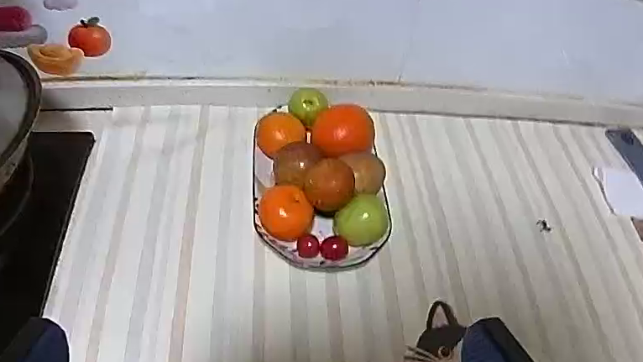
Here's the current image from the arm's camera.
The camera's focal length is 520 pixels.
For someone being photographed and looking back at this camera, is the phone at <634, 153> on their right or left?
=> Left.
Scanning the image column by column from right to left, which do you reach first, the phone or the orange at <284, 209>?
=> The phone.
